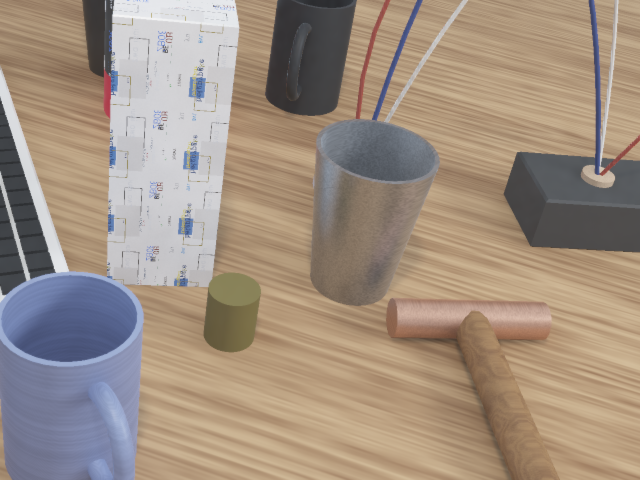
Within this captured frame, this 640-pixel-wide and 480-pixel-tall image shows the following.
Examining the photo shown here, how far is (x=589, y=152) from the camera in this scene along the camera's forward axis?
87.8cm

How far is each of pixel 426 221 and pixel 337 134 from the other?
152 mm

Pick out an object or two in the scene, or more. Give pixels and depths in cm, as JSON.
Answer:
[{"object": "box", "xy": [168, 137], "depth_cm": 54.4}]

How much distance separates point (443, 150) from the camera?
834 mm

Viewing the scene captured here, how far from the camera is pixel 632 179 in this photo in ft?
2.446

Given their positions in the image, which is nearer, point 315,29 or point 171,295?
point 171,295

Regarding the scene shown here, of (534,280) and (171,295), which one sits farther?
(534,280)

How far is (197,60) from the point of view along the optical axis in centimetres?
51.7

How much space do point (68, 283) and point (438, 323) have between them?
0.823 feet

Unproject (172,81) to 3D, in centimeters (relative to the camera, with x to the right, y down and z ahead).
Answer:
(-8.6, -9.3, 52.2)

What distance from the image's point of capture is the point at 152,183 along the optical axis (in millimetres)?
562

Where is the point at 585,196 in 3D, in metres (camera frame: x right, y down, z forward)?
(0.211, -0.035, 0.710)

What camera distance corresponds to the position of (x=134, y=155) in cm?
54.8

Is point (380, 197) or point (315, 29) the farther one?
point (315, 29)

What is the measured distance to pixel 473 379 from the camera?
570 millimetres

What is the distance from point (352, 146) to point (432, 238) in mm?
127

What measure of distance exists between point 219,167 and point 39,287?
5.98 inches

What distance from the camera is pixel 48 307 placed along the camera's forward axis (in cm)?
46.3
